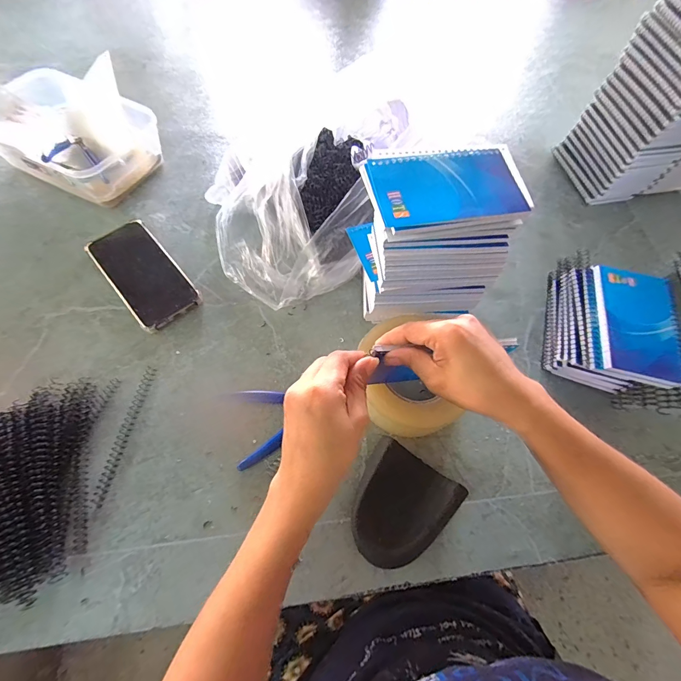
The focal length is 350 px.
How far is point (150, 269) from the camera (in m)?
0.460
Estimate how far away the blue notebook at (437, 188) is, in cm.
31.4
